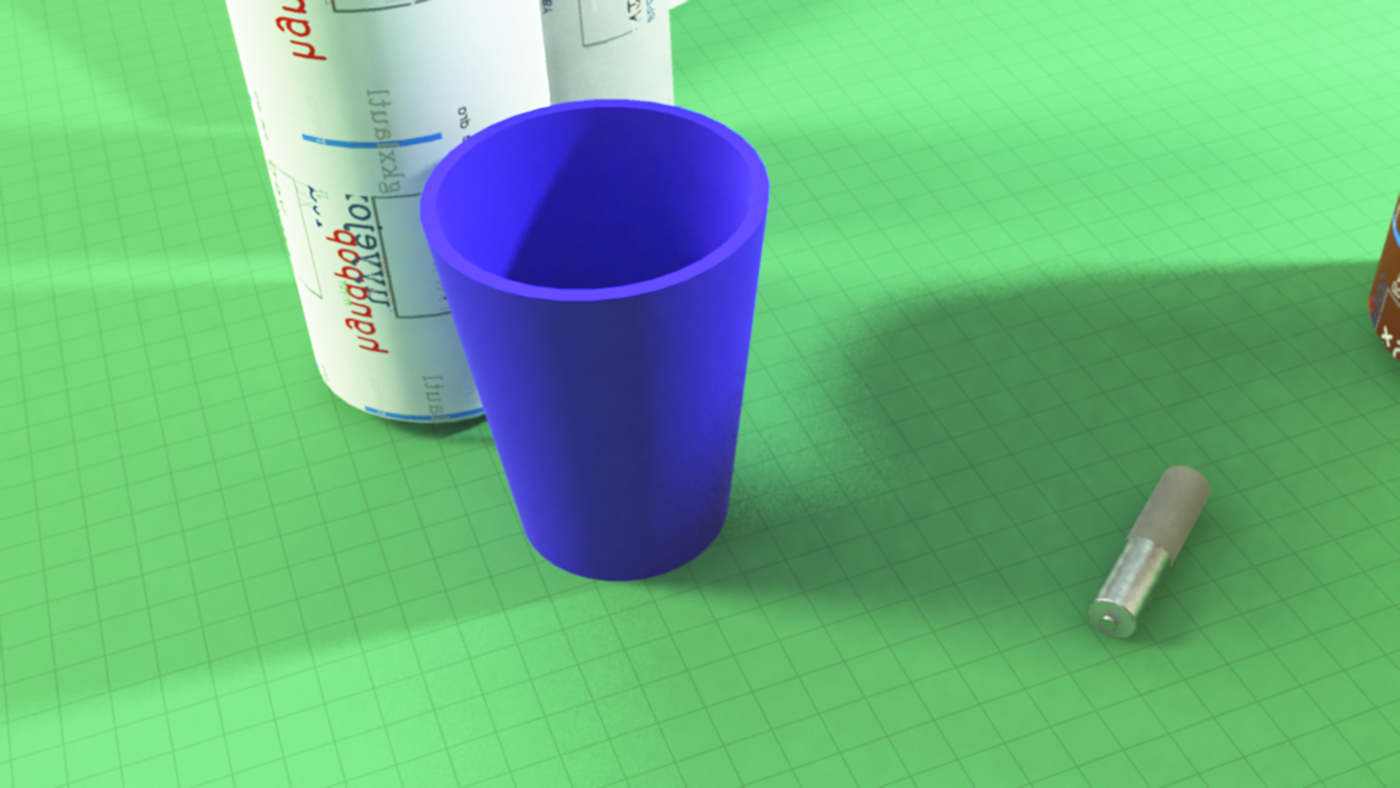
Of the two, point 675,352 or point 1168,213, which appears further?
point 1168,213

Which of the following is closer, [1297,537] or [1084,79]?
[1297,537]

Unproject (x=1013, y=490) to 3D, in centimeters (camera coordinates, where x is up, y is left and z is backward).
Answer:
(-2.1, -6.9, -36.6)

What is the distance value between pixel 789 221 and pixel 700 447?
0.131 metres

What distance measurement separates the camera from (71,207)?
46.2 centimetres

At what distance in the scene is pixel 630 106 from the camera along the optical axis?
334 millimetres

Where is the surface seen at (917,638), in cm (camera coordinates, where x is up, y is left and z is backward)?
(-4.9, -4.4, -33.6)

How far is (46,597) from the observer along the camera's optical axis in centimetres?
35.3

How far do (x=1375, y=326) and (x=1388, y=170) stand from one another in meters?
0.079

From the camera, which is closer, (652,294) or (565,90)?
(652,294)

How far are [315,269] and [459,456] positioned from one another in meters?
0.054

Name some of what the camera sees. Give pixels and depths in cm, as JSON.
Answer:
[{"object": "cup", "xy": [607, 364], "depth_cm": 30.0}]

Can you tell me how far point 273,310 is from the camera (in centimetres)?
42.4

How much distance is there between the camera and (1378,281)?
39.1cm

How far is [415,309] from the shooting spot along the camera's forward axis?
1.178ft

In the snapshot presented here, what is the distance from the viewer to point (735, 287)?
30.4 cm

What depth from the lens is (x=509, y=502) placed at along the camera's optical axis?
1.210 feet
